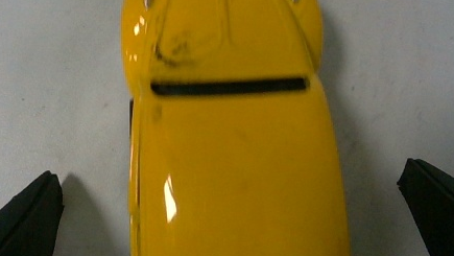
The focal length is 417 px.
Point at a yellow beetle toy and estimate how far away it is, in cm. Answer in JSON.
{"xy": [234, 173], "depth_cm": 7.7}
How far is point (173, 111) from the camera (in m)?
0.081
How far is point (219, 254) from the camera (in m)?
0.073
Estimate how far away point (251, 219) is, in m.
0.075
